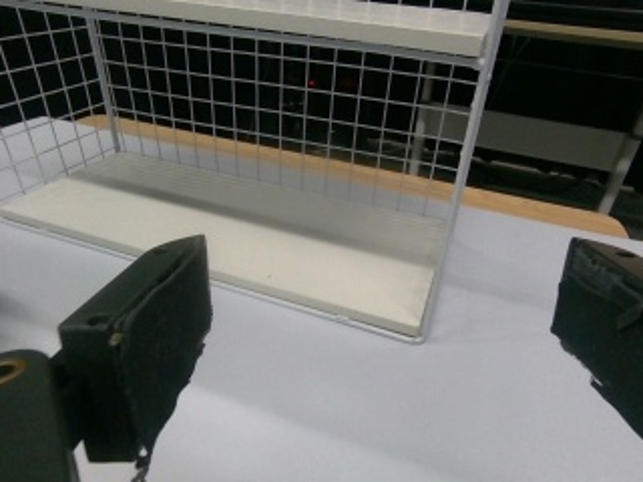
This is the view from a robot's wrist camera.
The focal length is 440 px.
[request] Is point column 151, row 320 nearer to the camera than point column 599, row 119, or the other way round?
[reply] point column 151, row 320
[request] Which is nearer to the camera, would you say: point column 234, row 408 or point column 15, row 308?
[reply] point column 234, row 408
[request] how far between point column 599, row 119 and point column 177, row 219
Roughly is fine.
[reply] approximately 187cm
